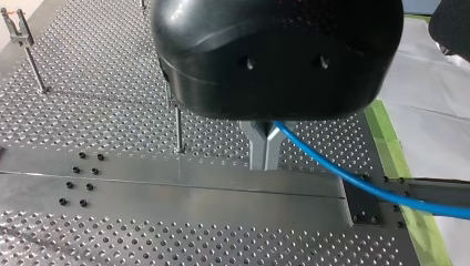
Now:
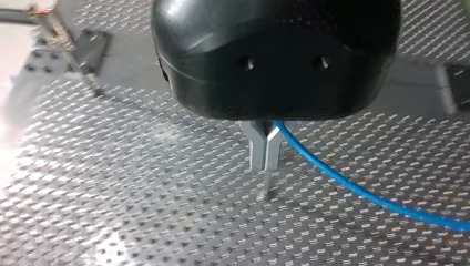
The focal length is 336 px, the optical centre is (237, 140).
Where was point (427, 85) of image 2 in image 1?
[325, 197]
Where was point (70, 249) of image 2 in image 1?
out of view
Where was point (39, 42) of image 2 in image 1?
out of view
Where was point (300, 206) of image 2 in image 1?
out of view
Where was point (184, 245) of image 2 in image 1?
out of view
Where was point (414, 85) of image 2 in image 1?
[313, 198]
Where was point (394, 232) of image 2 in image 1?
out of view
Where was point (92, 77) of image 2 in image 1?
out of view
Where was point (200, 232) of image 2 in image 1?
out of view
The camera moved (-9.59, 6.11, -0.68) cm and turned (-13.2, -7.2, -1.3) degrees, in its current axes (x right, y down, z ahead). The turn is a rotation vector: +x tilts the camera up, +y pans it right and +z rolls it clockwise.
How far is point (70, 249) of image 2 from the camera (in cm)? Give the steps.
In image 1: out of view, so can't triangulate
Depth ≈ 42.3 cm
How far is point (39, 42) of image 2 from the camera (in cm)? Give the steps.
In image 1: out of view, so can't triangulate
Depth ≈ 58.6 cm
